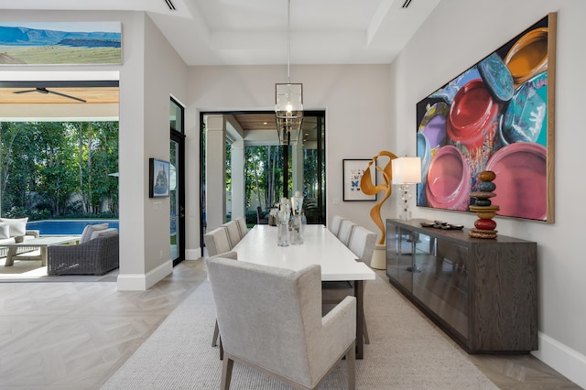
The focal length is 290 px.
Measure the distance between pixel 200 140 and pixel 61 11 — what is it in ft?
7.89

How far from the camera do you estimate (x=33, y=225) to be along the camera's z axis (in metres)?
8.39

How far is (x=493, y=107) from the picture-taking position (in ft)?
7.83

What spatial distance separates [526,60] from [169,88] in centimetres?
421

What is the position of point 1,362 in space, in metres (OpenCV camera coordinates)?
(-2.01, 1.15, 1.97)

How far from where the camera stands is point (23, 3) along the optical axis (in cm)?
334

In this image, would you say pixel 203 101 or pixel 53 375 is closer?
pixel 53 375

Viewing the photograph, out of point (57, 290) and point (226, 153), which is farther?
point (226, 153)

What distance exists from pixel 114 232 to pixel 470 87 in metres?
4.95

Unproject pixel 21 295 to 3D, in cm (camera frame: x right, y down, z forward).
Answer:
(-311, 115, 327)

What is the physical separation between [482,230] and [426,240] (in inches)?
24.1

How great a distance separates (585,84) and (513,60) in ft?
2.08

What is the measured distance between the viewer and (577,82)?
5.59ft

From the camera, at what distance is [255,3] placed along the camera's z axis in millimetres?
3746

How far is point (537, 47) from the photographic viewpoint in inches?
76.9

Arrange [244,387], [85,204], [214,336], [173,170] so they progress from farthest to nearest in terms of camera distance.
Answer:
[85,204] > [173,170] > [214,336] > [244,387]

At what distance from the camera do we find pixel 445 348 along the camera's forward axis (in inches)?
83.4

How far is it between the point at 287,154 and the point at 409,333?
393cm

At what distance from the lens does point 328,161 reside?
5.05 metres

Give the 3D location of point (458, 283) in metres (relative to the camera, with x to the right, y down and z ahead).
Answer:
(1.25, 0.67, 2.17)

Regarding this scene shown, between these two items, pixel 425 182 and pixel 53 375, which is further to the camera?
pixel 425 182

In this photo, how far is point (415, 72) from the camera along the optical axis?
13.1ft

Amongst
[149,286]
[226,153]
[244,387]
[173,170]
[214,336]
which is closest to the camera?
[244,387]
